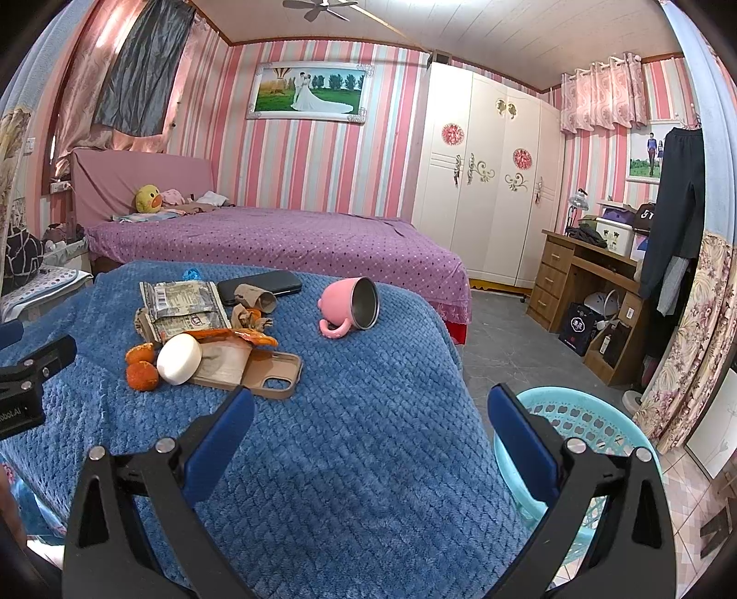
- Calculate the distance from the cardboard tube at (256,297) to the turquoise lattice basket at (576,415). Answer in a sentence.
- The vector from the cardboard tube at (256,297) to the turquoise lattice basket at (576,415) has a length of 509 millimetres.
- Calculate the distance from the point at (506,348) to the point at (338,429). Answer in a sentence.
- The vector from the point at (506,348) to the point at (338,429) has a length of 1572 millimetres.
- Calculate the distance from the point at (270,178) to the glossy pink mug at (350,311). Answer in a sentence.
- The vector from the point at (270,178) to the glossy pink mug at (350,311) has a length of 2952 millimetres.
- Calculate the distance from the point at (500,76) to the point at (470,535). Answer in a sentence.
- The vector from the point at (500,76) to the point at (470,535) has a length of 4020 millimetres.
- Calculate the distance from the point at (548,323) to the point at (157,348). Answer in a sentence.
- The vector from the point at (548,323) to the point at (157,348) has a length of 2310 millimetres.
- Between the cardboard tube at (256,297) and the point at (470,535), which is nearer the lens? Answer in a sentence.
- From the camera's viewpoint, the closer of the point at (470,535) and the cardboard tube at (256,297) is the point at (470,535).
- Out of the point at (548,323) and the turquoise lattice basket at (576,415), which one is the farther away? Answer in a sentence.
- For the point at (548,323) versus the turquoise lattice basket at (576,415), the deeper object is the point at (548,323).
